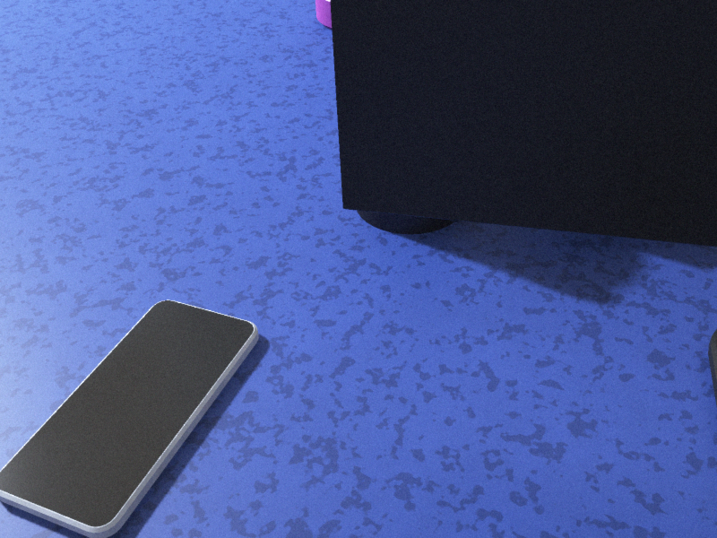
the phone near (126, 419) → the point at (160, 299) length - 4.0 in
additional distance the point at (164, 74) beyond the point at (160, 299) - 9.9 in
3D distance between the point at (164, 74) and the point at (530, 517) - 21.4 in
